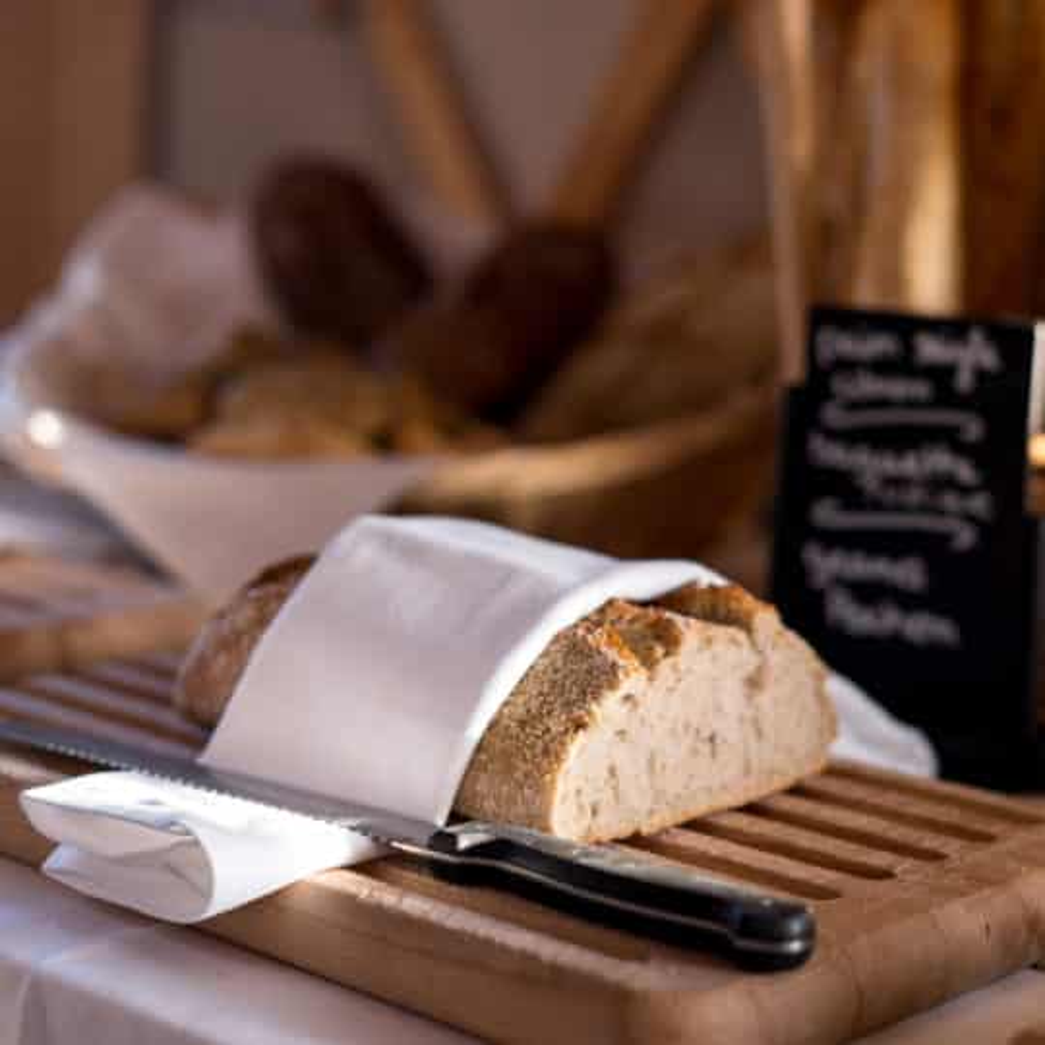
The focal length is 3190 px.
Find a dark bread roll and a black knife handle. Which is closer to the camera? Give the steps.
Dark bread roll: at (513, 318), depth ≈ 192.8 cm
Black knife handle: at (629, 893), depth ≈ 87.3 cm
Compare the depths: 87.3 < 192.8
Closer to the camera: black knife handle
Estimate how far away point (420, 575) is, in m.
1.025
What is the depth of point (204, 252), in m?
2.234
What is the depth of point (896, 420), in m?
1.216
